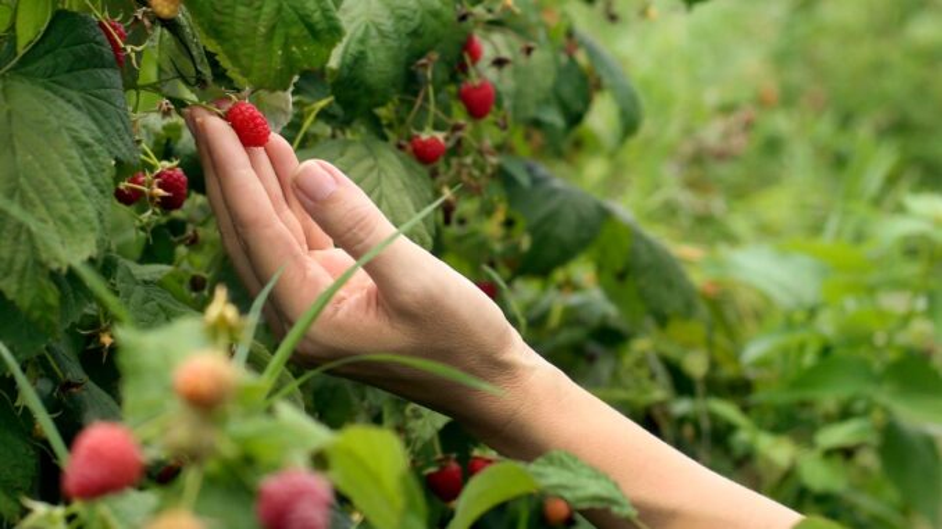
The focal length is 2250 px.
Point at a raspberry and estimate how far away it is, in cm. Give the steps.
Position in the image: (102, 461)
Opposite edges: (65, 493), (132, 435)
Size in the image = sqrt((132 - 65)^2 + (493 - 435)^2) = 89 px
Real size ≈ 2.1 cm
Distance = focal length * real size / size in the image = 2250 * 2.1 / 89 = 53.1 cm
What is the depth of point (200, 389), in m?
0.521
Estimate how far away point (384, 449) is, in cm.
56.8
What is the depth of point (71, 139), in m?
0.714
